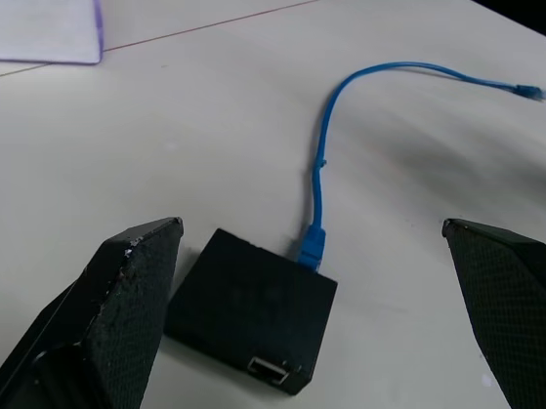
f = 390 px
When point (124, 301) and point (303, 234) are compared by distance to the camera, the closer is point (124, 301).
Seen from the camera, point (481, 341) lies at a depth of 8.5 cm.
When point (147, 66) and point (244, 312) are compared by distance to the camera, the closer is point (244, 312).
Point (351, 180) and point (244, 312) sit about 12.6 cm from each other.
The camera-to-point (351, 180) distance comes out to 23.7 cm.
